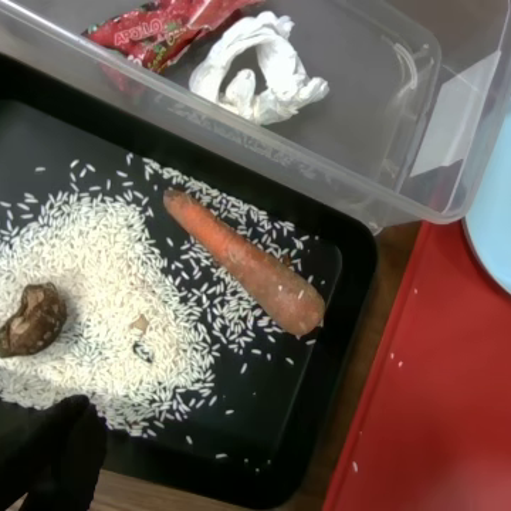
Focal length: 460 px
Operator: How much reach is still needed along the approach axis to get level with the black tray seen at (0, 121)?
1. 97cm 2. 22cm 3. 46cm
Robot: 2. 22cm
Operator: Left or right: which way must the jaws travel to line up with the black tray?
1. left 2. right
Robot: 1. left
